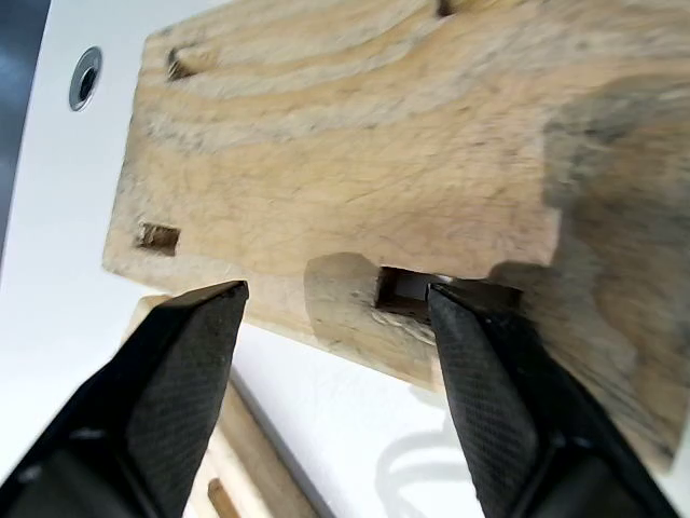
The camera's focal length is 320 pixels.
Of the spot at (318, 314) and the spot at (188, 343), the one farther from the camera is the spot at (318, 314).
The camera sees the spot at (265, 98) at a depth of one hundred thirty-three millimetres.
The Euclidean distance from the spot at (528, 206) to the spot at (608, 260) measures twenty-two millimetres.
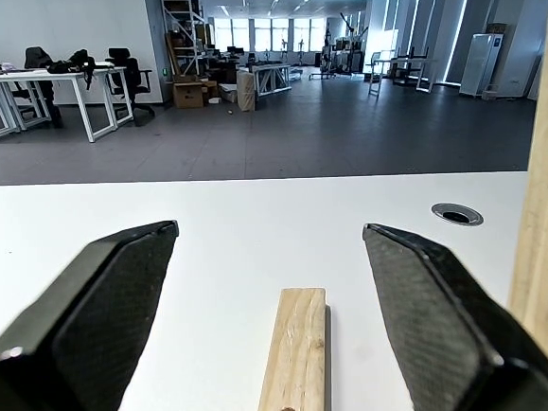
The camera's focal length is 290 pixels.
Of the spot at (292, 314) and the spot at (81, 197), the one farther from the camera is the spot at (81, 197).
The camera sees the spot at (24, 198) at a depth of four hundred seven millimetres.
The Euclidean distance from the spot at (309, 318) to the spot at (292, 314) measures thirteen millimetres.
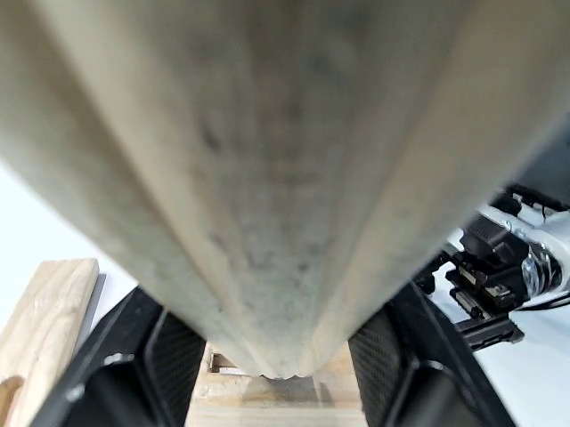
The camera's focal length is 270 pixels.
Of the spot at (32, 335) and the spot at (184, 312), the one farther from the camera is the spot at (32, 335).
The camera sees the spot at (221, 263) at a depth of fifty millimetres.
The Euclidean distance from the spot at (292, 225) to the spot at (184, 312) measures thirty-eight millimetres.
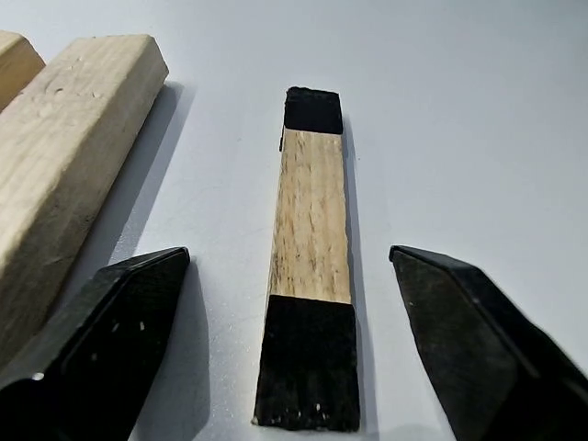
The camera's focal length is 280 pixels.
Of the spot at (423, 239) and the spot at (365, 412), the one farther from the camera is the spot at (423, 239).
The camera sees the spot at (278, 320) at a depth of seventy-seven millimetres.
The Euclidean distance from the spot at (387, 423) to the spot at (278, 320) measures forty-one millimetres.
